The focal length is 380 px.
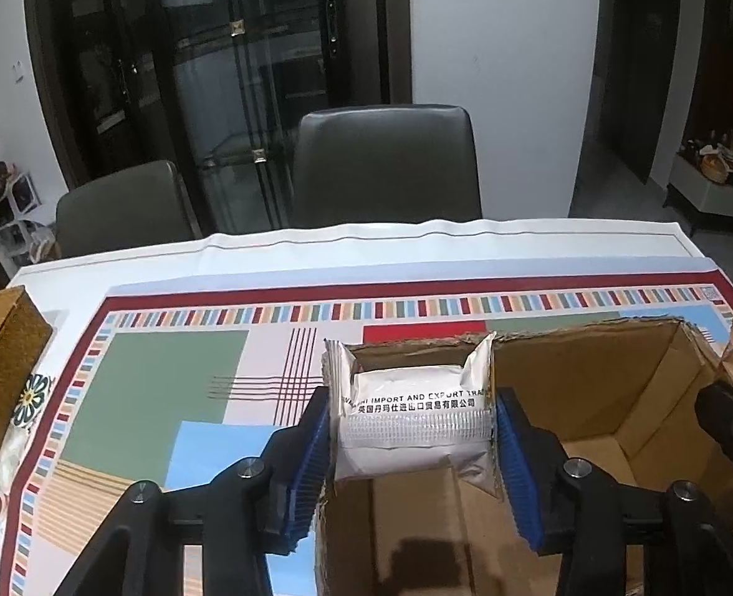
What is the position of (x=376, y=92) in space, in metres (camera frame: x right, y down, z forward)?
(0.016, -0.699, 1.177)

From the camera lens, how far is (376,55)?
107.8 centimetres

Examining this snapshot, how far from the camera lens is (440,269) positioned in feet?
1.588

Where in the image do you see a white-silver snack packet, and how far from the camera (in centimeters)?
[414,414], 9.8 centimeters

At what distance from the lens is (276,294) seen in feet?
1.581

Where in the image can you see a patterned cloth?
(168, 373)

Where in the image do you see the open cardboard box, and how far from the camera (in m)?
(654, 373), 0.222 m

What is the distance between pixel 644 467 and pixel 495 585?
0.501 ft

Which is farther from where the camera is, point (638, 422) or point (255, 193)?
point (255, 193)

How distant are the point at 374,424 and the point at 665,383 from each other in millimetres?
237

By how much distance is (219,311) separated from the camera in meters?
0.469

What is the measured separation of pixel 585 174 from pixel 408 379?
2774 millimetres

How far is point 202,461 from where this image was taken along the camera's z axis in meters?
0.315

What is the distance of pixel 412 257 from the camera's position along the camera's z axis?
51.0 centimetres

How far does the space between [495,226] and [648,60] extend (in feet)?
8.905

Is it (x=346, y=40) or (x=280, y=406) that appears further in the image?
(x=346, y=40)

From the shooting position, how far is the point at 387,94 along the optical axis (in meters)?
1.115

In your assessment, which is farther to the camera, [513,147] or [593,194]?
[593,194]

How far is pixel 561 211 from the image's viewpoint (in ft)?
4.276

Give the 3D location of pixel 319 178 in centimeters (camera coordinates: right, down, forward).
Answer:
(-10.3, -24.9, 77.7)
